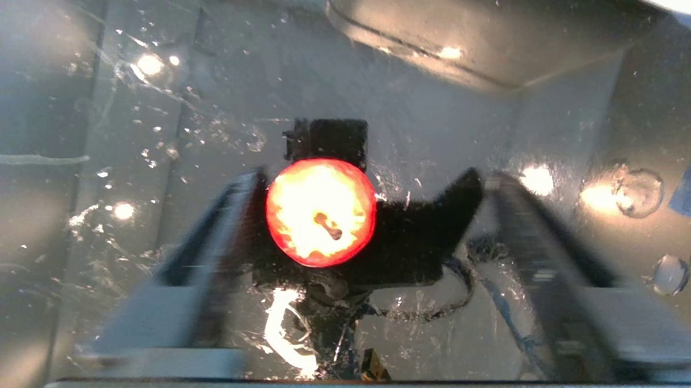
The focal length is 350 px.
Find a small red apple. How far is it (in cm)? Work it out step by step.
Pixel: (320, 197)
Endpoints: (266, 212), (374, 212)
Size in pixels = 374 - 266 = 108 px
Actual size ≈ 3.3 cm
Distance = focal length × actual size / size in pixels = 350 × 3.3 / 108 = 10.7 cm
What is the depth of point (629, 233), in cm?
13.9
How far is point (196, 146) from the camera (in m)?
0.125
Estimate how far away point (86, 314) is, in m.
0.129
